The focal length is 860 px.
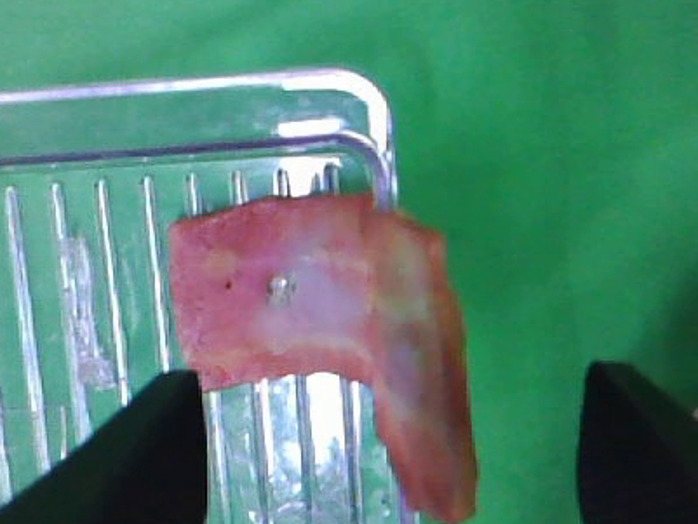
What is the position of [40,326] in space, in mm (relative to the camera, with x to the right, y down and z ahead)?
(-75, 15, 216)

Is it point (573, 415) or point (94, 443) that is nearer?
point (94, 443)

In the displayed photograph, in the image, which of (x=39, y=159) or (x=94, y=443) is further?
(x=39, y=159)

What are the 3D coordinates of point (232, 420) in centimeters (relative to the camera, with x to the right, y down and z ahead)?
(-2.8, 3.9, 21.6)

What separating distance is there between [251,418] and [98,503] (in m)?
0.130

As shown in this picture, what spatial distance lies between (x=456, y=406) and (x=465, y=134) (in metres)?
0.091

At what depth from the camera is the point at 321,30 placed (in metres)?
0.194

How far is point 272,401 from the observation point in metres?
0.213

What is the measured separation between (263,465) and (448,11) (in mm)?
118

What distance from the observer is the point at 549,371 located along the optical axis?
20.5 centimetres

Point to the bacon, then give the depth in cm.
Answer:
(322,319), 20.5 cm

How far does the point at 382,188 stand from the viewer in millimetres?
154

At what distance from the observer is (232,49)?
0.197 meters

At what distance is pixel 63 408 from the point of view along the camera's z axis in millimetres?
220

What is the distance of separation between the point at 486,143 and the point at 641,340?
5.9 centimetres

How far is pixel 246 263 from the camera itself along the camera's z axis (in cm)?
20.3

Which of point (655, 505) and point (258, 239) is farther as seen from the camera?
point (258, 239)

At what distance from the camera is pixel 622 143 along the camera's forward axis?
0.630ft
